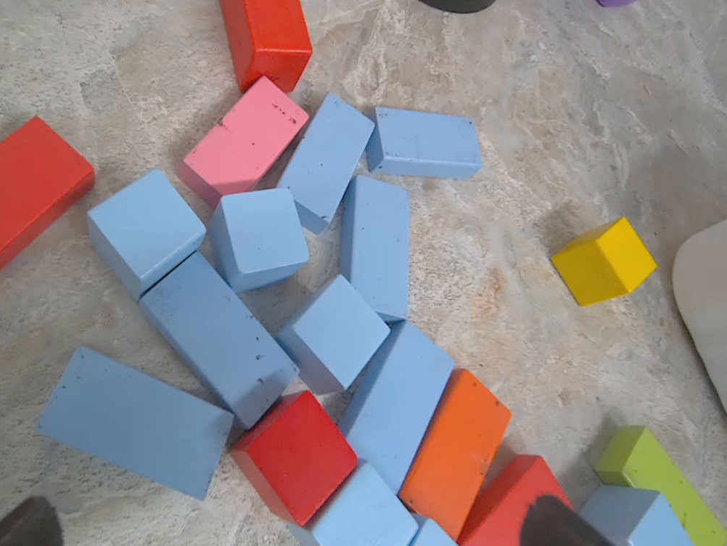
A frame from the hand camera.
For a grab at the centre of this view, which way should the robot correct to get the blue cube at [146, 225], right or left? left
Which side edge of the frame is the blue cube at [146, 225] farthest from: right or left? right
